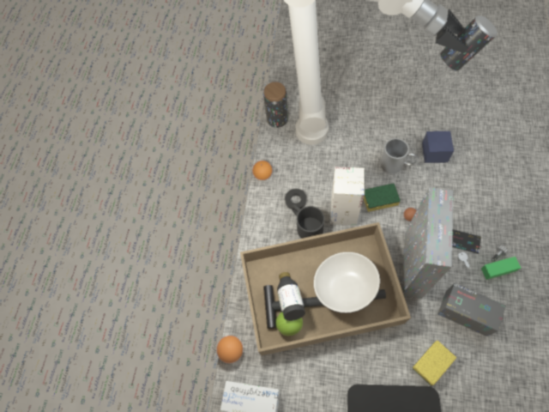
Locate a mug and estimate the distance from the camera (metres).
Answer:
[309,221], 1.321 metres

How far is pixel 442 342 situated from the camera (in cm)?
116.1

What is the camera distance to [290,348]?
115.9 cm

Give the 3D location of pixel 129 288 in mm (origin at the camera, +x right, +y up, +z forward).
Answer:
(-636, -364, 2022)

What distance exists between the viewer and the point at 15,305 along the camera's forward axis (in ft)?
6.64

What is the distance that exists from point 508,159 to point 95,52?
2.25m

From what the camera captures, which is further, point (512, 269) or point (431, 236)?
point (512, 269)

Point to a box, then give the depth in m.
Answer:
(428, 244), 0.980 m

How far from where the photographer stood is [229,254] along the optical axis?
2.06 meters

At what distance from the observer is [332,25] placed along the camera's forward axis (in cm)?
163.8

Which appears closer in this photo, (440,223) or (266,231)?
(440,223)

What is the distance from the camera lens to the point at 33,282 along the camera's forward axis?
2.06 meters

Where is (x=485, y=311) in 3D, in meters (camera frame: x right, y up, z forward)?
(0.508, -0.254, 1.110)

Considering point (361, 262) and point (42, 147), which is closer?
point (361, 262)

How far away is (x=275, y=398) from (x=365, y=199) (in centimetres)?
58.6

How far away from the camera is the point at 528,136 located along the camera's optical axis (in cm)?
139.6

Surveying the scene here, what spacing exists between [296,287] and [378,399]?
0.33 metres

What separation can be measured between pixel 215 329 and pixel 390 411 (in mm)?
981

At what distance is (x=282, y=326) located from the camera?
1142 millimetres
